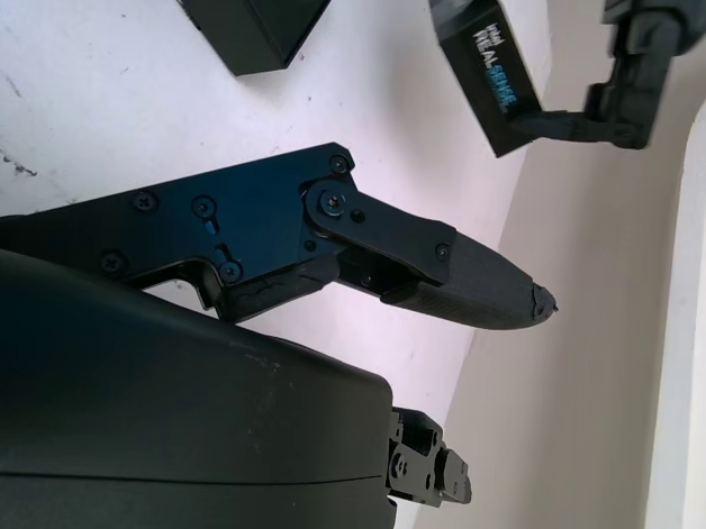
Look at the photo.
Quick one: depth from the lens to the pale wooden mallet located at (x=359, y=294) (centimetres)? This photo doesn't show any pale wooden mallet.
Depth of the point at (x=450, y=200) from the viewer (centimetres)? 57.5 cm
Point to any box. (x=258, y=24)
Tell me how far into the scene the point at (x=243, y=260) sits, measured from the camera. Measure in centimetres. 8.1 cm
